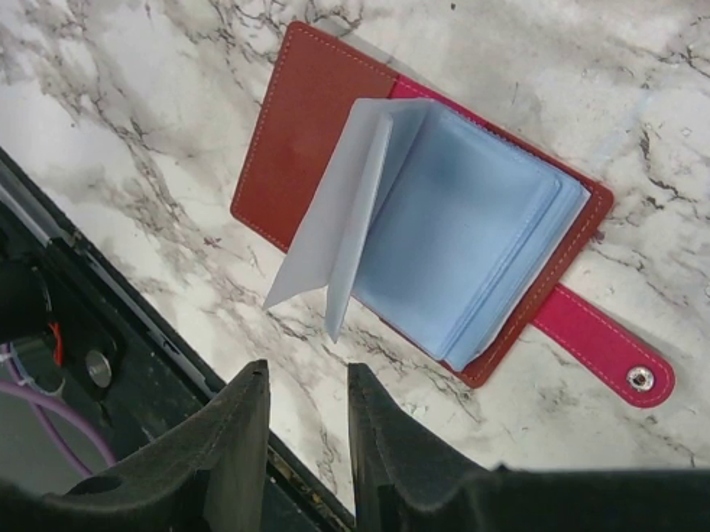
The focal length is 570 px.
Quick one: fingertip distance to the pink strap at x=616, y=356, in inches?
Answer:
5.3 inches
